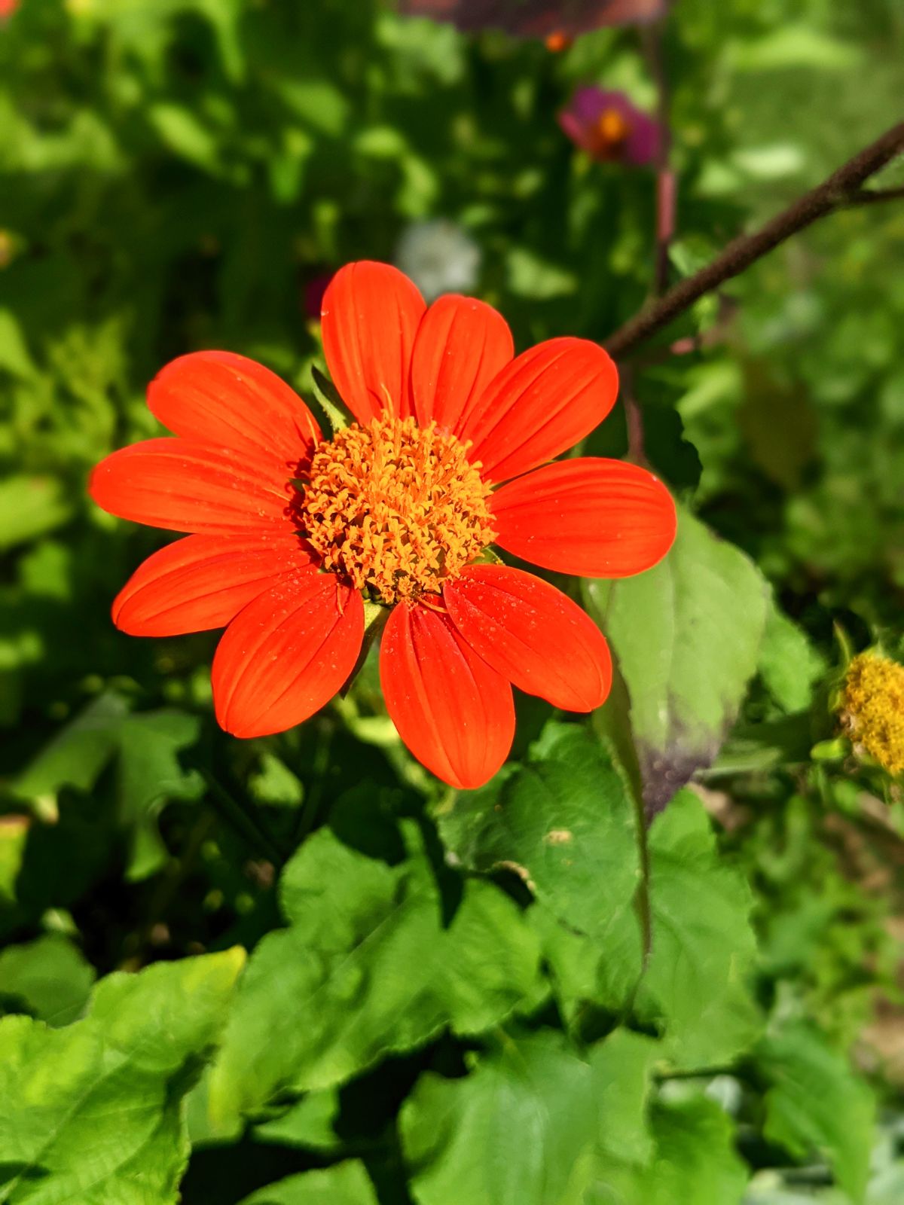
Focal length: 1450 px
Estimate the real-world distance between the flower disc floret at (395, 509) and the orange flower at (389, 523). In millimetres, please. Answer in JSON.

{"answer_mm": 3}

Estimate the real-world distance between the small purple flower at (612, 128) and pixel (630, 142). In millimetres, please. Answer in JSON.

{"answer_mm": 6}

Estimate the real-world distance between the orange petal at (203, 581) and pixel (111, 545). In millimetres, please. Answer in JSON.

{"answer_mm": 130}

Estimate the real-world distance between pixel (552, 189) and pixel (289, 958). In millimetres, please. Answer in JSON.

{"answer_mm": 217}

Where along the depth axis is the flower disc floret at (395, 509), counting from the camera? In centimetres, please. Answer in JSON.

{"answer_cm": 19.6}

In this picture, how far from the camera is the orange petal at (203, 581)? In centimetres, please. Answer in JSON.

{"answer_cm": 18.4}

